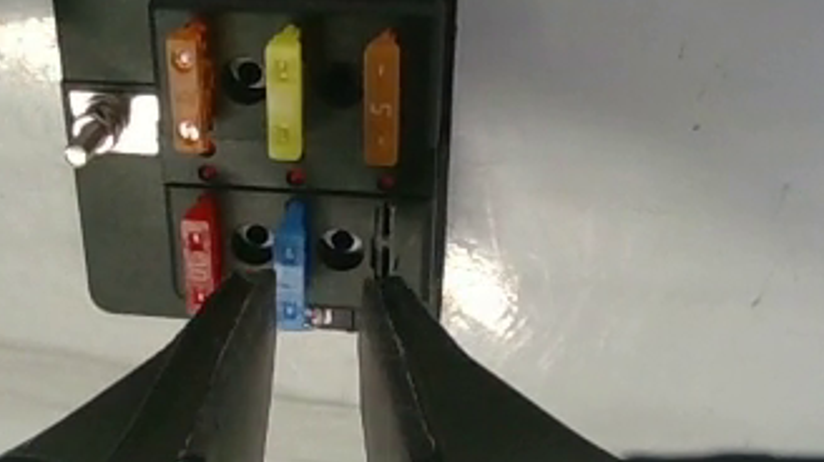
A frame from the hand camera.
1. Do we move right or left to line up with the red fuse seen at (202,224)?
Left
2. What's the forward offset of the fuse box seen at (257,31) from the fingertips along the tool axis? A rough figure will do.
34 millimetres
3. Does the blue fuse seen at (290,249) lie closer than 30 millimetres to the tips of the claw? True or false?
True
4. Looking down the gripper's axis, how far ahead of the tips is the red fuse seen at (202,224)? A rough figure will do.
18 millimetres
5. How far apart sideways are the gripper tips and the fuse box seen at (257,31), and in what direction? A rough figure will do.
Left by 6 millimetres
